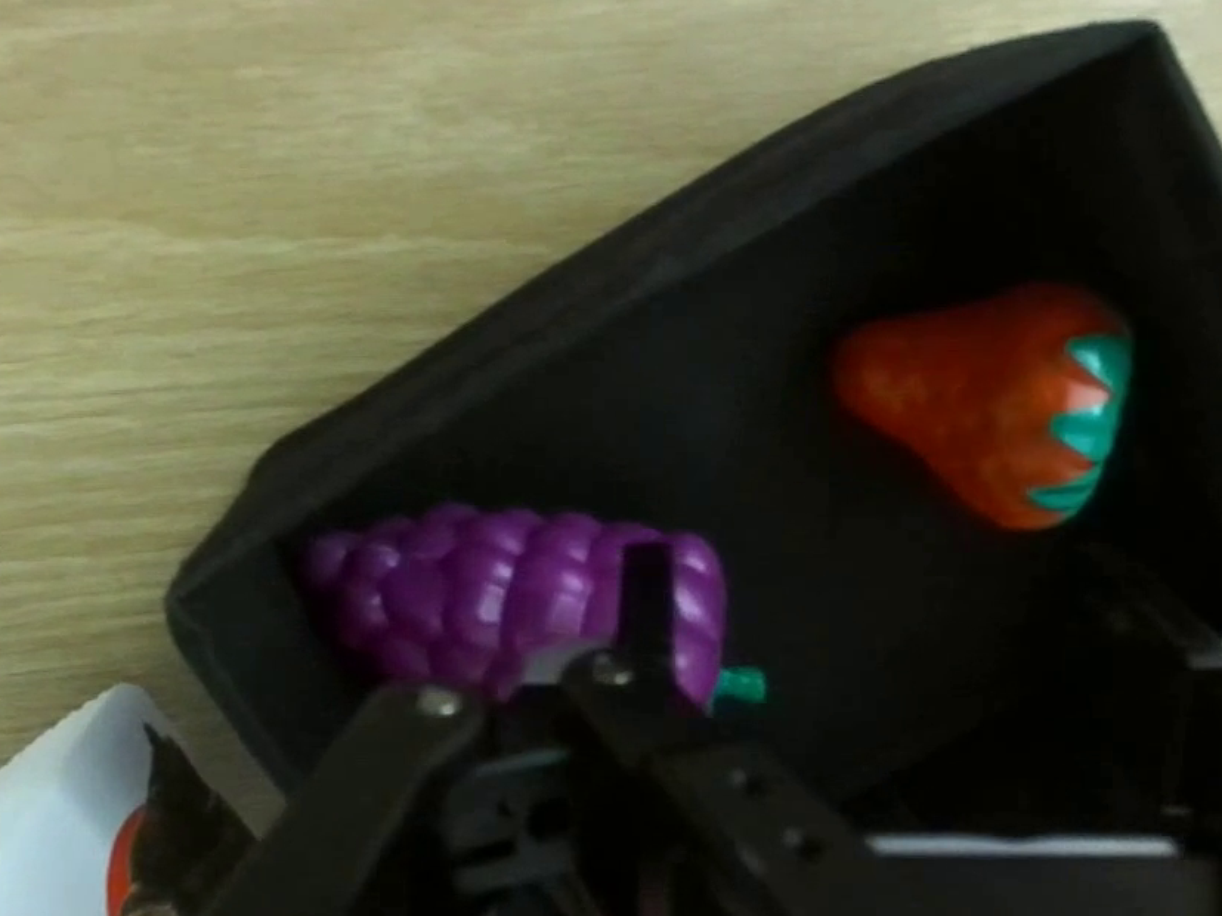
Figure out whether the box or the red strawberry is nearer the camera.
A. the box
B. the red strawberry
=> A
